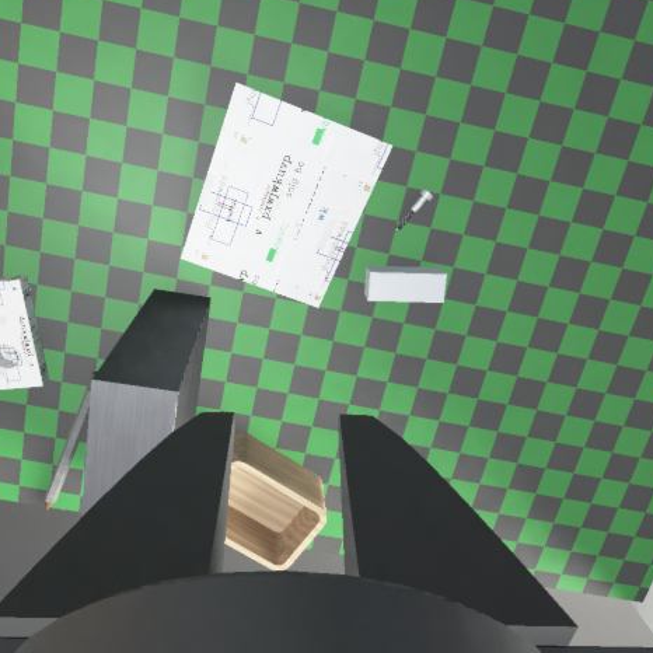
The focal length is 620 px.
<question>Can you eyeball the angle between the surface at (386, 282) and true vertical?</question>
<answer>90 degrees</answer>
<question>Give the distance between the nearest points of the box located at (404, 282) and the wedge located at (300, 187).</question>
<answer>2.2 cm</answer>
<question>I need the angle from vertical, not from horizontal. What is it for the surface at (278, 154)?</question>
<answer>78 degrees</answer>
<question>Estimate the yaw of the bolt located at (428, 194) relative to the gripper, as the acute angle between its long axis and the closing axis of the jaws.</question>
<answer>53 degrees</answer>
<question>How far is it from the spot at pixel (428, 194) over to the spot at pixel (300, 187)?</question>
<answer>9.2 cm</answer>
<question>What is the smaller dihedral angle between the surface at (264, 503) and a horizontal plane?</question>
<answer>0 degrees</answer>
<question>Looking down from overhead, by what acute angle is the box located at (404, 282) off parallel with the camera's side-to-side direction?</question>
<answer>3 degrees</answer>
